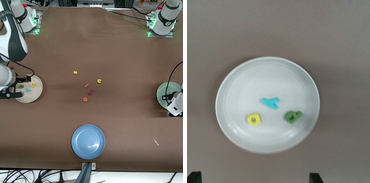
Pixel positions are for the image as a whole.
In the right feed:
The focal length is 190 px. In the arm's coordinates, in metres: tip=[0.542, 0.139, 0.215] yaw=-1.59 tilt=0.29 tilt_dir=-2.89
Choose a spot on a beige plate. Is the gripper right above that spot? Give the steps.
Beige plate: pixel (258, 75)
Spot straight below the gripper: (253, 97)
Gap right in the picture ≈ 0.012 m
Gap up in the picture ≈ 0.044 m
Picture right, in the arm's axes = (cos(yaw), sin(yaw)) = (cos(-1.59), sin(-1.59)) = (-0.019, -1.000)
Picture up, in the arm's axes = (-sin(yaw), cos(yaw)) = (1.000, -0.019)
Move = gap right * picture right + gap up * picture up = 0.012 * (-0.019, -1.000) + 0.044 * (1.000, -0.019) = (0.044, -0.013) m
Goal = tip + move = (0.542, 0.139) + (0.044, -0.013) = (0.586, 0.126) m
Distance to move = sqrt(0.044^2 + (-0.013)^2) = 0.046 m
Lined up (within 0.02 m)? 0.046 >= 0.02, so no
